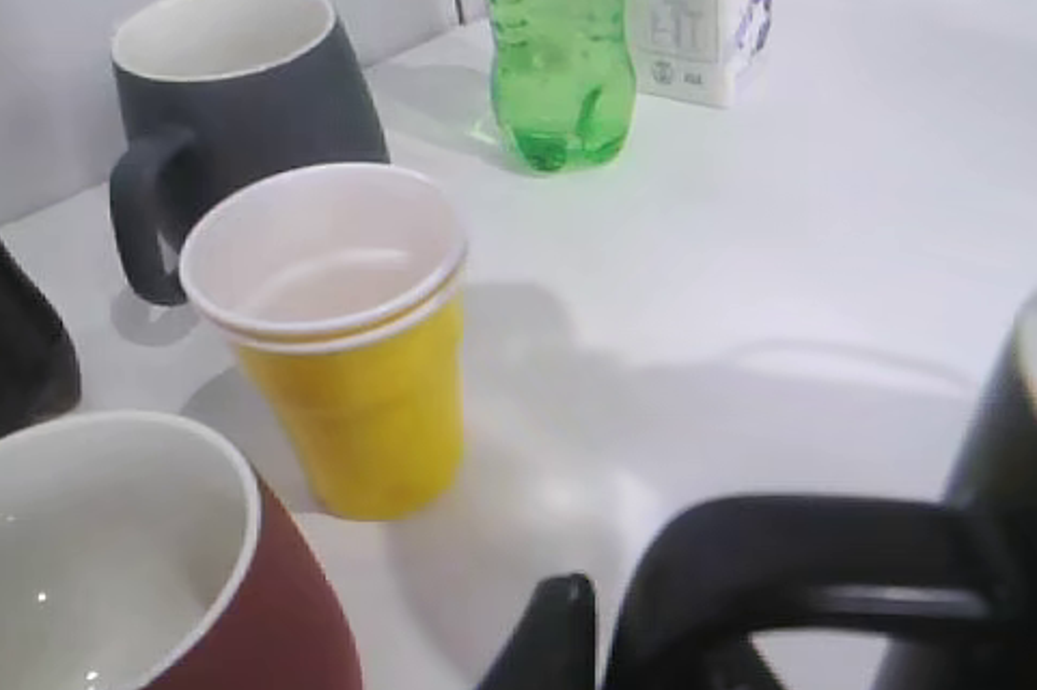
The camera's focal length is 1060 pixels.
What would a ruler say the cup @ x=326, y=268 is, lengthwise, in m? 0.099 metres
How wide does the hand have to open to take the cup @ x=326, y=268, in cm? 6.2 centimetres
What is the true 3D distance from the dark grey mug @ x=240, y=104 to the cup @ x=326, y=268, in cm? 9.2 centimetres
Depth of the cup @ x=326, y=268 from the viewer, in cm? 30.7 centimetres
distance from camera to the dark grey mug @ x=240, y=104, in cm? 36.1 centimetres
